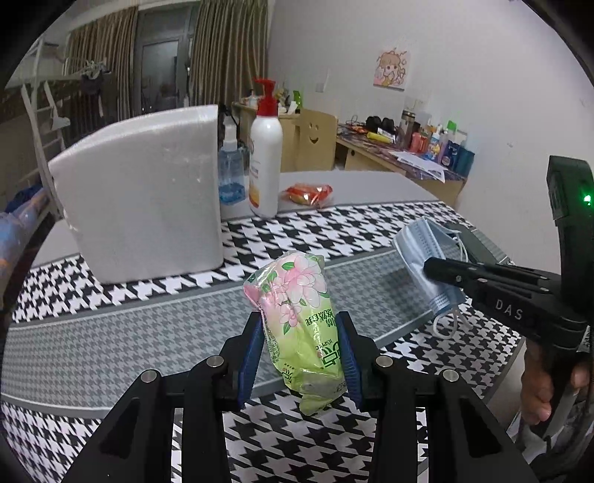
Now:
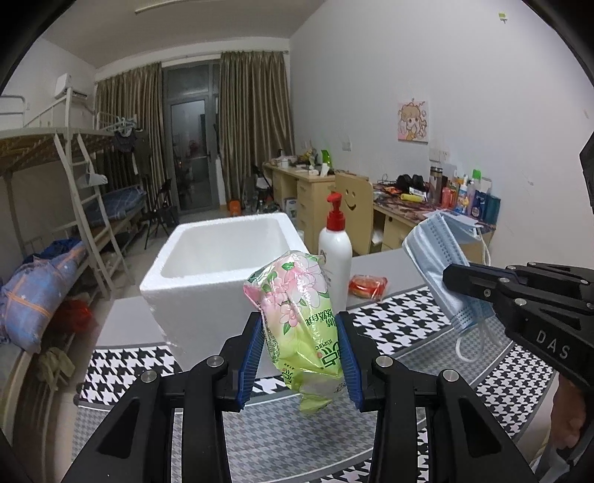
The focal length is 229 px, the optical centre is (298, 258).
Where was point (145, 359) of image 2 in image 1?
[67, 268]
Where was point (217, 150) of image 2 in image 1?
[186, 89]
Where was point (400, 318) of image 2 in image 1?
[342, 227]
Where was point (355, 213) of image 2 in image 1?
[317, 146]
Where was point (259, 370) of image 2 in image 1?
[162, 264]
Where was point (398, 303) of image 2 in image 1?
[343, 214]
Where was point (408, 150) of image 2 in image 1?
[382, 95]
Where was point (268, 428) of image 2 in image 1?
[161, 334]
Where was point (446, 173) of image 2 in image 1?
[419, 119]
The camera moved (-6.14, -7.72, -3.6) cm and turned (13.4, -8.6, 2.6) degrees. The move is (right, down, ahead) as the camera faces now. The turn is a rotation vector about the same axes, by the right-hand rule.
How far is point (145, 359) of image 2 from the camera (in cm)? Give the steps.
Same point in image 1: (67, 268)
Lens distortion: too large to triangulate
Depth ≈ 27.4 cm
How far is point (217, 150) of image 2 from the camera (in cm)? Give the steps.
Same point in image 1: (186, 89)
Lens distortion: too large to triangulate
Depth ≈ 326.3 cm
